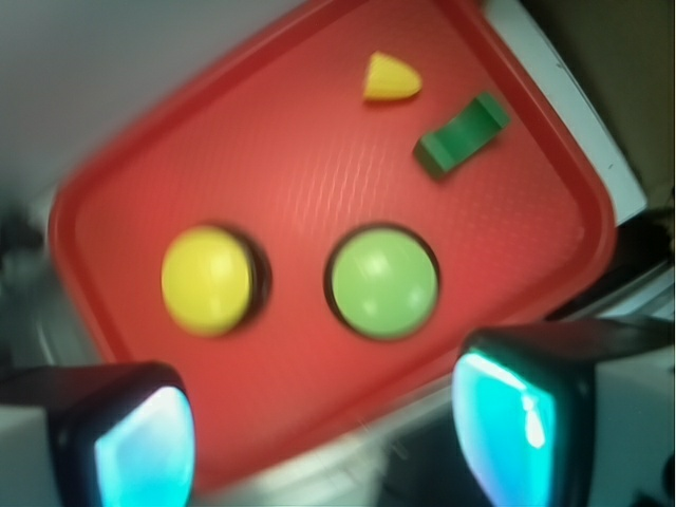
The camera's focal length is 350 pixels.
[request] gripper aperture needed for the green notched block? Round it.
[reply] Width-wise, the green notched block comes in at 0.03 m.
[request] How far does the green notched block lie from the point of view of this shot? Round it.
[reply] The depth of the green notched block is 0.26 m.
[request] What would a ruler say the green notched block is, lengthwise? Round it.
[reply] Taking its longest dimension, the green notched block measures about 0.07 m.
